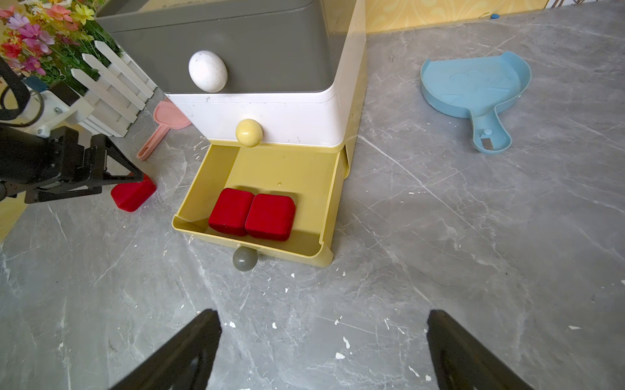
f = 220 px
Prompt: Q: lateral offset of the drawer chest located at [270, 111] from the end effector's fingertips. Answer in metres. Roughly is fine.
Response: Probably 0.05 metres to the left.

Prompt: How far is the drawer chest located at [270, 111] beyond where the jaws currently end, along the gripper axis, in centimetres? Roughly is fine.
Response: 17 centimetres along the approach axis.

